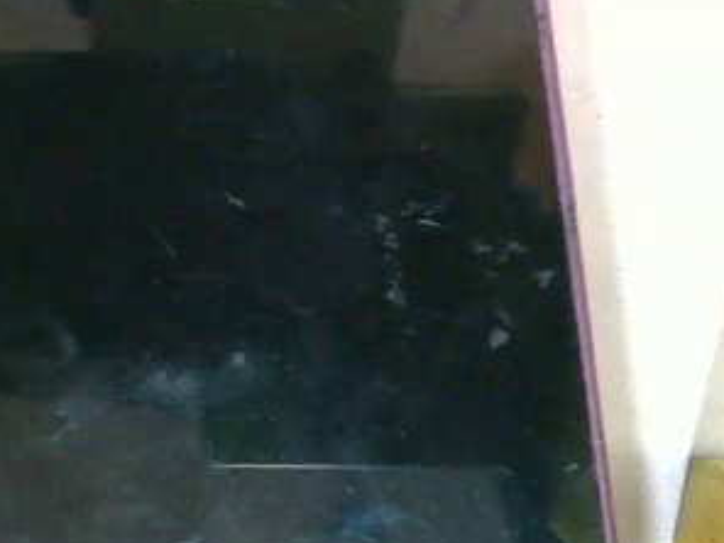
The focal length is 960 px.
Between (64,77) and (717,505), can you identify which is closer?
(64,77)

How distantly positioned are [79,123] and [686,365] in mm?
58

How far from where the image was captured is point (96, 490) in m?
0.088

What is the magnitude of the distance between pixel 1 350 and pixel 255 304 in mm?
22

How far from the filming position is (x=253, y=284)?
0.080 m

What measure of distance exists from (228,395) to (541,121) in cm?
3.5

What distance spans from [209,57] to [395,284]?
0.081 feet

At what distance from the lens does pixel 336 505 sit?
91mm

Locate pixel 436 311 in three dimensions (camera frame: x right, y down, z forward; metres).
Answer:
(0.006, 0.003, 0.083)

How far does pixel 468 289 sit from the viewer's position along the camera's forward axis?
8.3 centimetres

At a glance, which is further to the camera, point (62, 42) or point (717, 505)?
point (717, 505)

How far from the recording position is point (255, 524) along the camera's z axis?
9.1 centimetres

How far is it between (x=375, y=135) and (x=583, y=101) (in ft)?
0.059

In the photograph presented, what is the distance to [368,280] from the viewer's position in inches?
3.20

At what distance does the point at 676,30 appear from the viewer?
3.11 inches

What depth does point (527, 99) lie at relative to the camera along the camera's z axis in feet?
0.249

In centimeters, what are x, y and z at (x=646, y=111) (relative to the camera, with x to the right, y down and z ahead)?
(2.3, -1.3, 8.2)

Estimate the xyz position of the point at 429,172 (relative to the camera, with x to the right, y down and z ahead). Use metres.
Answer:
(0.005, -0.008, 0.078)

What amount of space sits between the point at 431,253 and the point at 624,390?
25 mm

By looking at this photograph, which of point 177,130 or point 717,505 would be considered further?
point 717,505

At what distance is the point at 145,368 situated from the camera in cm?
8.3
